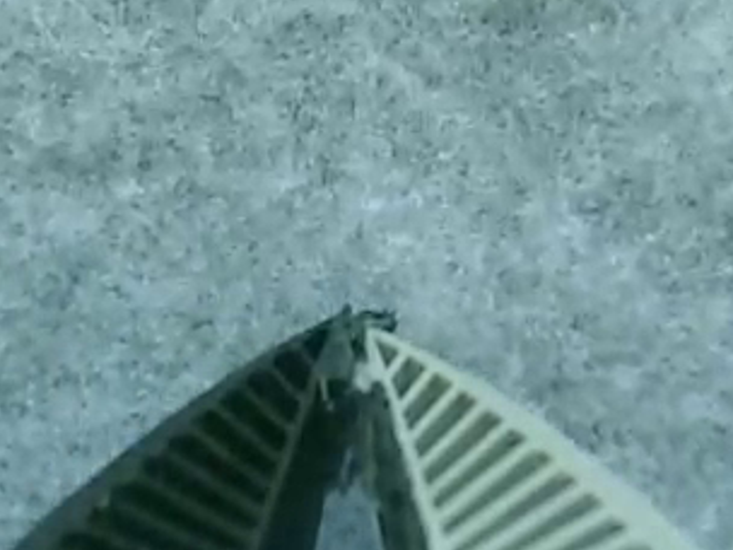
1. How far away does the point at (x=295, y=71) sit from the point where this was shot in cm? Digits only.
14.3
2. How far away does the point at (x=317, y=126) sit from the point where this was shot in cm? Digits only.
14.2
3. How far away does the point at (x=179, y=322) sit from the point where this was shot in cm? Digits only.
14.3
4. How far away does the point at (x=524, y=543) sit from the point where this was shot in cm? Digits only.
9.4
